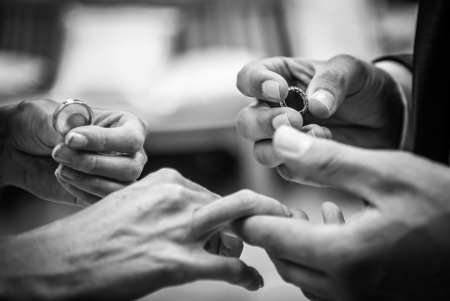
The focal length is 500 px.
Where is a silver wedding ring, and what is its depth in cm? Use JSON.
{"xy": [71, 116], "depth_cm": 27.5}
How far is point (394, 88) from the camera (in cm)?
34.4
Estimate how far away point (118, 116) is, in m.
0.299
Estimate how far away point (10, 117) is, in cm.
30.9
